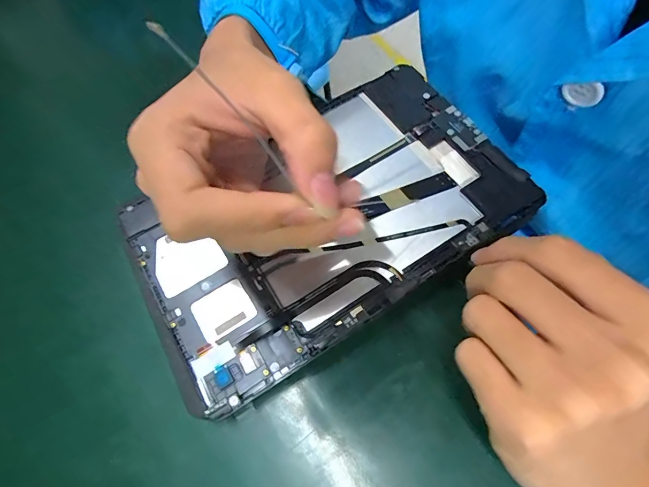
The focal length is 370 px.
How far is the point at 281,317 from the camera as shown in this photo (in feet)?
0.705

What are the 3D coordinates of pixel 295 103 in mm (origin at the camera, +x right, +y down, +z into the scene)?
(-12, -60, 161)

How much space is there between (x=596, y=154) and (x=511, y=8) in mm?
107

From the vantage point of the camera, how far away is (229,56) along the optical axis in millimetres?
193

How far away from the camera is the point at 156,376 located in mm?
666

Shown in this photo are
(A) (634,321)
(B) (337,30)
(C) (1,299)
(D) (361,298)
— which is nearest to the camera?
(A) (634,321)

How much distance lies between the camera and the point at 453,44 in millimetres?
277

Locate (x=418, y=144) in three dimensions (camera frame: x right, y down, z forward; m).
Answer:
(0.066, -0.070, 0.264)

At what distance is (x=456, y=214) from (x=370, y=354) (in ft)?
0.339

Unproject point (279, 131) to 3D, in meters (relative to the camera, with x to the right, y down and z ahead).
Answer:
(-0.019, -0.047, 0.158)

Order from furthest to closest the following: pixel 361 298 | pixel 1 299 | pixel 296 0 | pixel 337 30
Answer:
pixel 1 299
pixel 337 30
pixel 296 0
pixel 361 298

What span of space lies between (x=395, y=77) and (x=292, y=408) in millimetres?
245

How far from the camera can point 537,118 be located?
0.233 meters

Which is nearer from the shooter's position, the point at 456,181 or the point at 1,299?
the point at 456,181

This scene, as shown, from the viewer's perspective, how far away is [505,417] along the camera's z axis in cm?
14.6

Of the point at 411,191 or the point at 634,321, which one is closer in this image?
the point at 634,321

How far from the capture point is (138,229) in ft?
0.802

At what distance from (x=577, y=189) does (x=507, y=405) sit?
0.593ft

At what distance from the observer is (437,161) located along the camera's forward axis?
0.257 metres

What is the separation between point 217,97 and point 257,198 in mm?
59

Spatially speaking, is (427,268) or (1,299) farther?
(1,299)

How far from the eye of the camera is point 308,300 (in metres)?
0.221

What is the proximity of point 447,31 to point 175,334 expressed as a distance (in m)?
0.281
